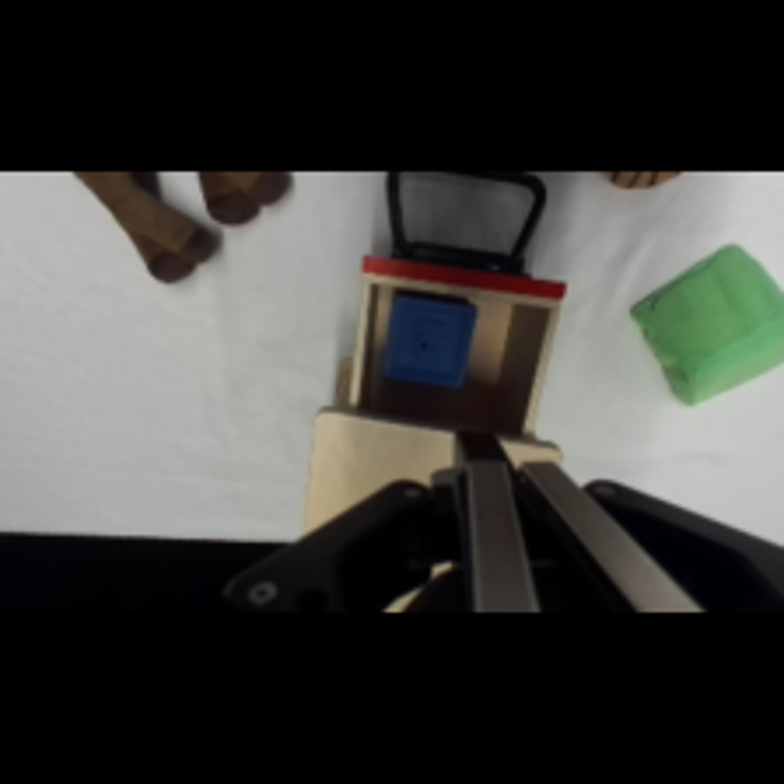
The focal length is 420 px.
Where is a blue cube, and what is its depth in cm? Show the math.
Location: (428, 341)
Endpoints: (391, 334), (471, 348)
Span in the image = √((471 − 391)² + (348 − 334)²) = 81 px
Actual span ≈ 5.4 cm
Distance from the camera = focal length × actual span / span in the image = 420 × 5.4 / 81 = 28.0 cm
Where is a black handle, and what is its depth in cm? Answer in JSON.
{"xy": [414, 250], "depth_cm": 27.7}
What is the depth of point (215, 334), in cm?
35.1
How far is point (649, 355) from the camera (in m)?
0.344
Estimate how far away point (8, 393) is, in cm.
38.0
